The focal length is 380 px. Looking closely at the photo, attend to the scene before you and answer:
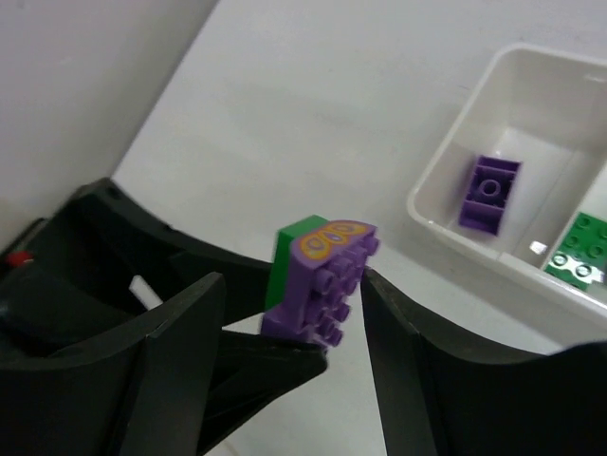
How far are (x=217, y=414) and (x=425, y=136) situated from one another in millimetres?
305

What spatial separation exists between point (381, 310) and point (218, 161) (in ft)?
1.31

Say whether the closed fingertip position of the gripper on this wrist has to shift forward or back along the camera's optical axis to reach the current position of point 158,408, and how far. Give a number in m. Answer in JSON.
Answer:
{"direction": "back", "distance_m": 0.066}

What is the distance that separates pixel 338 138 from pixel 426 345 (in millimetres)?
349

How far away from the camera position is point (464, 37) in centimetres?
36.9

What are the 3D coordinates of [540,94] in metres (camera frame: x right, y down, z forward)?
(0.175, -0.101, 0.276)

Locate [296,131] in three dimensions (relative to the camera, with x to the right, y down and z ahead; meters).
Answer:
(-0.010, -0.113, 0.428)

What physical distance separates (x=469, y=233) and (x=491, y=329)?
8.0cm

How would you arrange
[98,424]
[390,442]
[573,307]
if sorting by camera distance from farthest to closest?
[573,307] > [390,442] > [98,424]

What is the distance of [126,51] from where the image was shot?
1.829ft

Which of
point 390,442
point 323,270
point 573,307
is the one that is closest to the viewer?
point 390,442

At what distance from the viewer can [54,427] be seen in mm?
54

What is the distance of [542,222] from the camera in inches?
11.78

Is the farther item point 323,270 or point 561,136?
point 561,136

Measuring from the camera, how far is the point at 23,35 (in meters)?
0.46

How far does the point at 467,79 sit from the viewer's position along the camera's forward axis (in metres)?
0.36

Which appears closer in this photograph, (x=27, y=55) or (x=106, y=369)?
(x=106, y=369)

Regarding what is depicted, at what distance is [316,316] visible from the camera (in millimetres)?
153

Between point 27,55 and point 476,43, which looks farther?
point 27,55

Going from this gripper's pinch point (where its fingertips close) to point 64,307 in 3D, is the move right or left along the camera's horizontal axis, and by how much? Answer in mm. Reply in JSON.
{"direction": "left", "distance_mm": 73}

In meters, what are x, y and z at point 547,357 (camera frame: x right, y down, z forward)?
(0.026, 0.014, 0.040)

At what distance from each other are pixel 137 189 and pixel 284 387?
1.446 ft

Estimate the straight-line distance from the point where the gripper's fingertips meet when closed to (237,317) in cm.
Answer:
7.5

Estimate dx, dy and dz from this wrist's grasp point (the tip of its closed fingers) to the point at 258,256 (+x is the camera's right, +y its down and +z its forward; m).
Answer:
(-0.046, 0.009, 0.260)

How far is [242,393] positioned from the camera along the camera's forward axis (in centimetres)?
15.7

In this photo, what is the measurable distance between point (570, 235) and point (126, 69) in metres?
0.61

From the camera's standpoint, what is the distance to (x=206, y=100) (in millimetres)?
505
